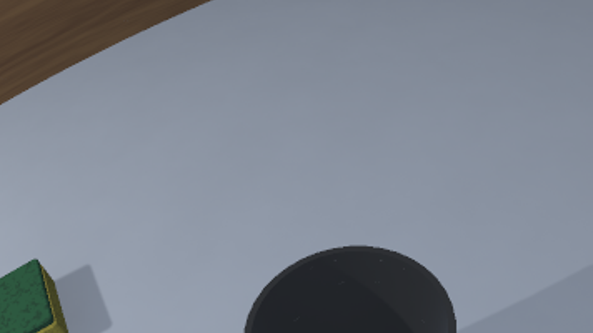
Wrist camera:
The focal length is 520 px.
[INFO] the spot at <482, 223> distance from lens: 34 cm.
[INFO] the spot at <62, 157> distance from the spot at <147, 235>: 19 cm.
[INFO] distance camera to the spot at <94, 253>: 39 cm.
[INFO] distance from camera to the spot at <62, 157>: 51 cm.
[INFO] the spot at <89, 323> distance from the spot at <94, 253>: 7 cm.
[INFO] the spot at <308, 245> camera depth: 36 cm.
